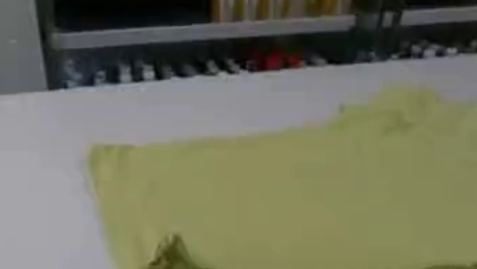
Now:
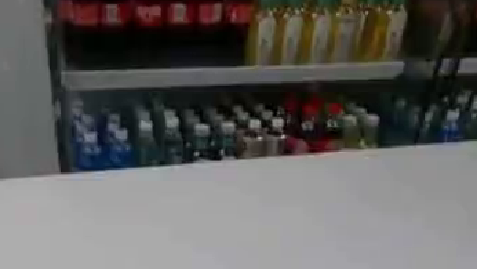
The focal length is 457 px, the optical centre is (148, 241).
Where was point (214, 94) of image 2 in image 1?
[189, 52]
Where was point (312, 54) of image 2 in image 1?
[270, 10]
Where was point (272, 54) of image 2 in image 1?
[234, 12]
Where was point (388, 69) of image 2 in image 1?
[341, 22]
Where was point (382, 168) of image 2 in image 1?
[251, 83]
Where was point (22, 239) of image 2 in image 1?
[1, 122]
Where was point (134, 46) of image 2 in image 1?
[113, 9]
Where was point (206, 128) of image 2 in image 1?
hidden
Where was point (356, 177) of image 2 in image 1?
[229, 87]
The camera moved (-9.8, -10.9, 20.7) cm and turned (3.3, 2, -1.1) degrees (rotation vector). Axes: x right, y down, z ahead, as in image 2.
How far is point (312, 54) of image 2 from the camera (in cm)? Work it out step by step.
Same point in image 1: (270, 10)
Lens distortion: small
With the camera's turn undone = (270, 10) rotated by (-3.3, -2, 1.1) degrees = (254, 46)
Disparity in x = 254 - 312 = -58 px
Pixels from centre = 254 - 148 = 106 px
Depth = (focal length · move right - pixels from centre · move ahead) / disparity = (457 · (-9.8) - 106 · 20.7) / (-58) = (-4478.6 - 2194.2) / (-58) = -6672.8 / (-58) = 115.0 cm
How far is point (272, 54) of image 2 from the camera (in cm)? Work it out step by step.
Same point in image 1: (234, 12)
Lens distortion: small
With the camera's turn undone = (234, 12) rotated by (-3.3, -2, 1.1) degrees = (220, 47)
Disparity in x = 220 - 272 = -52 px
Pixels from centre = 220 - 148 = 72 px
Depth = (focal length · move right - pixels from centre · move ahead) / disparity = (457 · (-9.8) - 72 · 20.7) / (-52) = (-4478.6 - 1490.4) / (-52) = -5969 / (-52) = 114.8 cm
